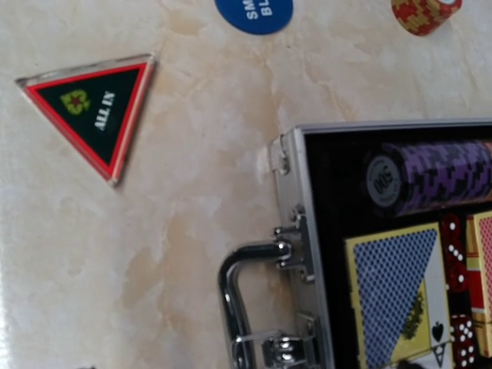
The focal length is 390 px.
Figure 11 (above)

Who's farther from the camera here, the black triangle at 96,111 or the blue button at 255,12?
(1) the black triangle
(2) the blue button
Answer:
(2) the blue button
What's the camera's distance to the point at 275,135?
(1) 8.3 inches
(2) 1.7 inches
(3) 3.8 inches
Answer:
(1) 8.3 inches
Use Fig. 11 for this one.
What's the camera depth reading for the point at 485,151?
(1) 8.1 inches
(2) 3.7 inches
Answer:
(1) 8.1 inches
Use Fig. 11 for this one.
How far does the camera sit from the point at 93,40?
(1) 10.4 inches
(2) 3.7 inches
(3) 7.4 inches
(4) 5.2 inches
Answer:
(3) 7.4 inches
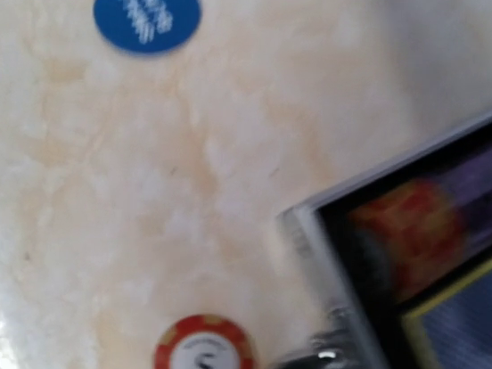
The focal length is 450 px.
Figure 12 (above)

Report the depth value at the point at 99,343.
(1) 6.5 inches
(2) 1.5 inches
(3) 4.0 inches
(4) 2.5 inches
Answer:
(1) 6.5 inches
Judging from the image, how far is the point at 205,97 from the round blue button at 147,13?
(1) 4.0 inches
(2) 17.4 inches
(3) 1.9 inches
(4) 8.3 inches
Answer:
(3) 1.9 inches
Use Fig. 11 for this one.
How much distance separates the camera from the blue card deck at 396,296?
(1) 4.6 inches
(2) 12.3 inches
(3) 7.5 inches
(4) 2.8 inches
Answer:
(3) 7.5 inches
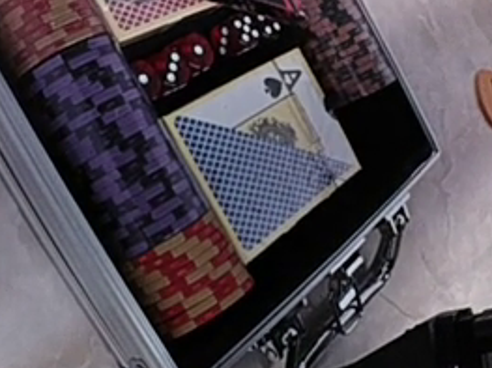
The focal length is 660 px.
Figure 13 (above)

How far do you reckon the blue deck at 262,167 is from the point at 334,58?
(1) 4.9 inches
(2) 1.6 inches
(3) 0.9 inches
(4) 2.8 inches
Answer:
(4) 2.8 inches
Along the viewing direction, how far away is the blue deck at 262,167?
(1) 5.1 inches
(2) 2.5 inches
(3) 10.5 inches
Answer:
(3) 10.5 inches
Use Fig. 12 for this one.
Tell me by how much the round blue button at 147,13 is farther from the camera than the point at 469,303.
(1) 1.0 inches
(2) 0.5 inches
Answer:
(1) 1.0 inches
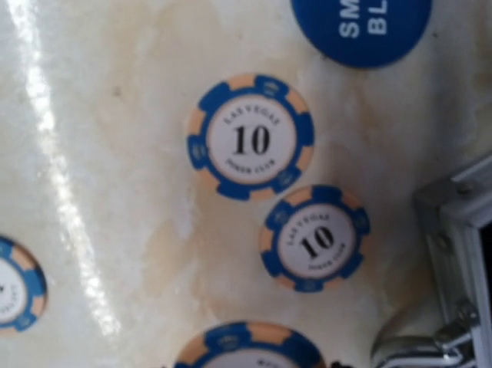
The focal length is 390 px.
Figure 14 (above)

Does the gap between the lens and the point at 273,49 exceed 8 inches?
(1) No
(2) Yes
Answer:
(1) No
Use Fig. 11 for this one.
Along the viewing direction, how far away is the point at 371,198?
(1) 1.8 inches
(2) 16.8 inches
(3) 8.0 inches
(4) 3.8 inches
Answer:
(3) 8.0 inches
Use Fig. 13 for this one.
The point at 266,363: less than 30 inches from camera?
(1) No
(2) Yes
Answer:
(2) Yes
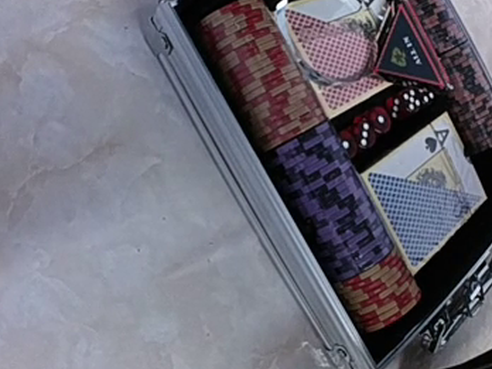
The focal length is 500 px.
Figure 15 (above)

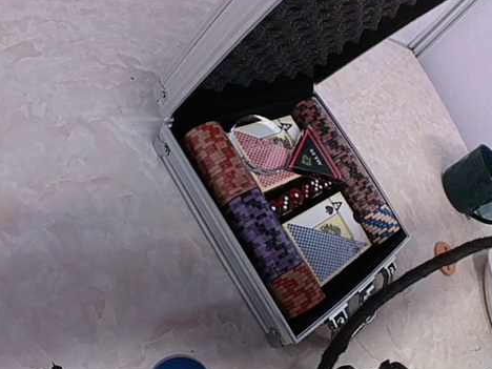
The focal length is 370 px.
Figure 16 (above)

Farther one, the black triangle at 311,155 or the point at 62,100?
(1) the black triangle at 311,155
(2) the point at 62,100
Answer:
(1) the black triangle at 311,155
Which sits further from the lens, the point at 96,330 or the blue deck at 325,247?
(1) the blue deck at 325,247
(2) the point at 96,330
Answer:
(1) the blue deck at 325,247
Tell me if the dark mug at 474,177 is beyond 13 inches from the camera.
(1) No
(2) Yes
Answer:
(2) Yes
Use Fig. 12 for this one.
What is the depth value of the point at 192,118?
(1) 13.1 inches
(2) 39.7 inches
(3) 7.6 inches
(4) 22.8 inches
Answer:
(3) 7.6 inches
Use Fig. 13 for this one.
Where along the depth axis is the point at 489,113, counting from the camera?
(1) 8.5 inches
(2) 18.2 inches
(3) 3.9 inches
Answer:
(2) 18.2 inches
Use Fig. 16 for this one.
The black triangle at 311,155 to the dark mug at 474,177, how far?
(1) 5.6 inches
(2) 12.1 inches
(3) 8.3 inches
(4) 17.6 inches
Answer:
(2) 12.1 inches
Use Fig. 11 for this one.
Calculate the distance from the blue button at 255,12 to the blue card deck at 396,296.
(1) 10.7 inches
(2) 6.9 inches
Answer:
(2) 6.9 inches
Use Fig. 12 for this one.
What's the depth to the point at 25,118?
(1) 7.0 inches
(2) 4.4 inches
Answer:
(1) 7.0 inches
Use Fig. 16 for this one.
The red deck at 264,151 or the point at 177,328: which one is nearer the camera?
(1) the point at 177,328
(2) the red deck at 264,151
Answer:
(1) the point at 177,328
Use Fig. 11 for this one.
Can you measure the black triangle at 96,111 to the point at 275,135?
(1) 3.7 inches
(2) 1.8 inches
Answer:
(1) 3.7 inches
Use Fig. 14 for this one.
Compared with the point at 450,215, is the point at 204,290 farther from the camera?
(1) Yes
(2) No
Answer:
(1) Yes
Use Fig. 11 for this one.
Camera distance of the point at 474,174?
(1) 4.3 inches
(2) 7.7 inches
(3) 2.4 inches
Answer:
(2) 7.7 inches
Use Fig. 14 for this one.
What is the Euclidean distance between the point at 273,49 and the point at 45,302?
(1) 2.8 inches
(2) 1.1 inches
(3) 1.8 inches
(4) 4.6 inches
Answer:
(4) 4.6 inches
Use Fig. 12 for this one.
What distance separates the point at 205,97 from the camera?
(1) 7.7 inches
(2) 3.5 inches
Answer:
(1) 7.7 inches
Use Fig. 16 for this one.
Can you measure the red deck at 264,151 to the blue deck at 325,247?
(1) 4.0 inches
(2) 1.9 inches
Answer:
(1) 4.0 inches
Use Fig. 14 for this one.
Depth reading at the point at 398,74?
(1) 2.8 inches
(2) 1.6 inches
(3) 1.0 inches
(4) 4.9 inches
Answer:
(4) 4.9 inches
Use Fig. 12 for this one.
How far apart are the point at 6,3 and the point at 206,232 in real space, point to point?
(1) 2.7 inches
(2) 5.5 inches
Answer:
(2) 5.5 inches
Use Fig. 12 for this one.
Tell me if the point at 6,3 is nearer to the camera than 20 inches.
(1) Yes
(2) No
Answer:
(1) Yes
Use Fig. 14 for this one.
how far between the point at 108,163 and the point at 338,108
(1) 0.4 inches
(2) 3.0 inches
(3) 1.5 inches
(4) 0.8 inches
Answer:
(2) 3.0 inches
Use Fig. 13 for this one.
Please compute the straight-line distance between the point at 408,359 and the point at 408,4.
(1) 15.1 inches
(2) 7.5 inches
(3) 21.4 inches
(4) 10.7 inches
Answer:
(4) 10.7 inches
